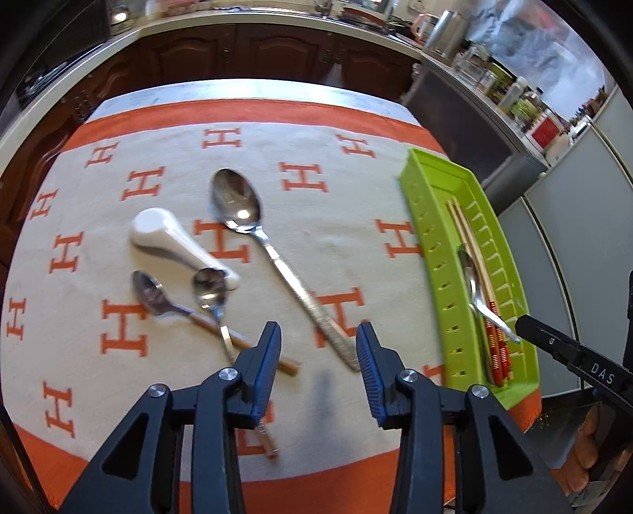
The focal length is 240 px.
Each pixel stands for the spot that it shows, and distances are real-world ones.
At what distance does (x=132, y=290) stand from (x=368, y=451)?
223 millimetres

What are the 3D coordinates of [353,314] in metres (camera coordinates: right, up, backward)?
(0.031, -0.037, -0.192)

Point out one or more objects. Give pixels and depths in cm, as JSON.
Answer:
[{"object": "cloth", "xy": [328, 240], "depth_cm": 21.7}, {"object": "large steel spoon", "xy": [237, 201], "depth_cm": 19.5}, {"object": "lime green tray", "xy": [435, 252], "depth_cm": 21.7}, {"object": "white ceramic spoon", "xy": [165, 237], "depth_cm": 16.4}]

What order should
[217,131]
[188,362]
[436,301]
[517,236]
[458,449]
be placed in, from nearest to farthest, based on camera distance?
[458,449] < [188,362] < [436,301] < [217,131] < [517,236]

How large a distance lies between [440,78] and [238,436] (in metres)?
1.088

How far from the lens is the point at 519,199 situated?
0.480m

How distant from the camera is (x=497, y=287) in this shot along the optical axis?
23.3 centimetres

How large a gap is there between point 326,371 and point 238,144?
0.255 meters

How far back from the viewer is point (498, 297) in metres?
0.230

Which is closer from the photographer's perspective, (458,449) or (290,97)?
(458,449)

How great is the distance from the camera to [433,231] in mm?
220

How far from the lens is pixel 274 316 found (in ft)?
0.581

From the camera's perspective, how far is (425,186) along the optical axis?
227 millimetres

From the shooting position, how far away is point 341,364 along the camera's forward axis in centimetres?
17.2

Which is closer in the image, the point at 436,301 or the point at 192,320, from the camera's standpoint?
the point at 192,320

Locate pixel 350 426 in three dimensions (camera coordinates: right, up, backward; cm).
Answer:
(2.7, -11.8, -15.2)

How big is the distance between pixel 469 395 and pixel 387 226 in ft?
0.667

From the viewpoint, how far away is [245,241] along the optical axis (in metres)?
0.197
